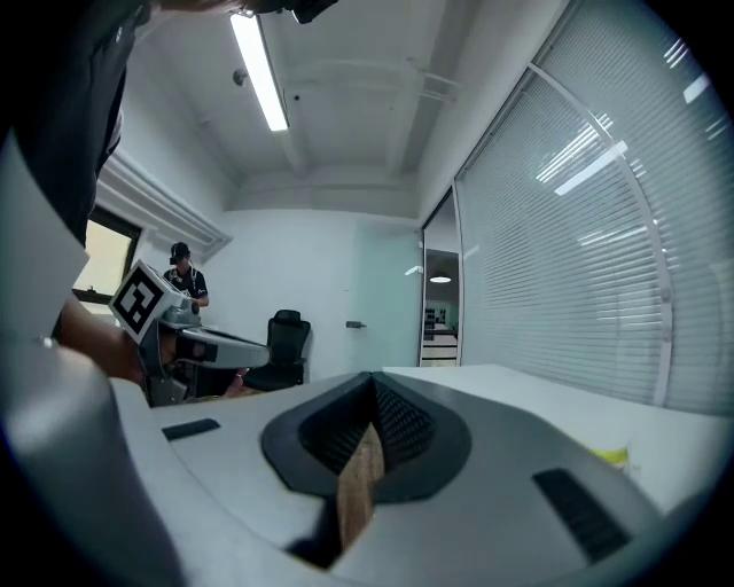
The z-distance from the camera to the point at <254, 171> is 2.18 metres.
When the point at <496, 305> and the point at <282, 184> are compared by distance to the camera, the closer is the point at <496, 305>.
The range from the camera to the point at <340, 169> is 2.30 metres.
The camera is separated from the point at <255, 195> by 2.15 metres.
